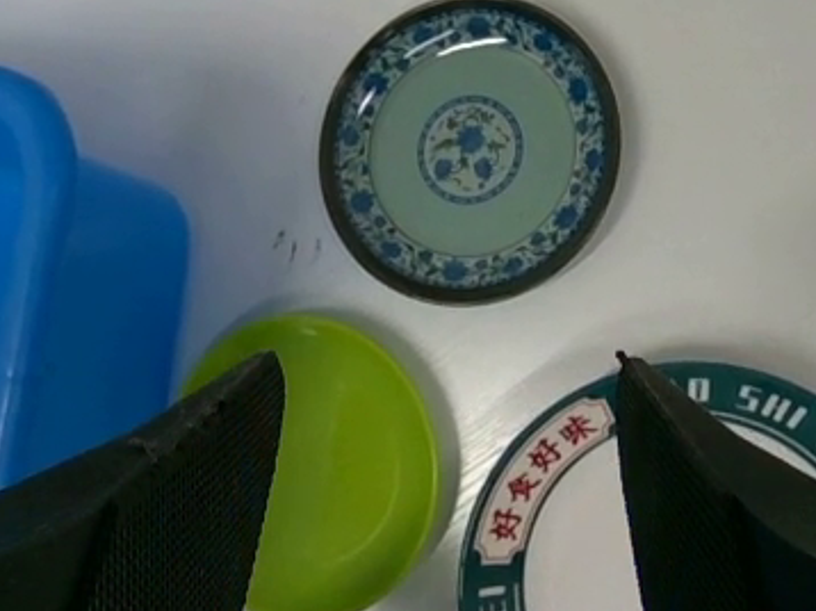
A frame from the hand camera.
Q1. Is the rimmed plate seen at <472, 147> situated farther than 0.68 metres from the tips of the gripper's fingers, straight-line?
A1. No.

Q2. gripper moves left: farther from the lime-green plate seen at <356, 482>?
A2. No.

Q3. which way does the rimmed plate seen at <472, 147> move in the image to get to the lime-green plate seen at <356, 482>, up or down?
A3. Down.

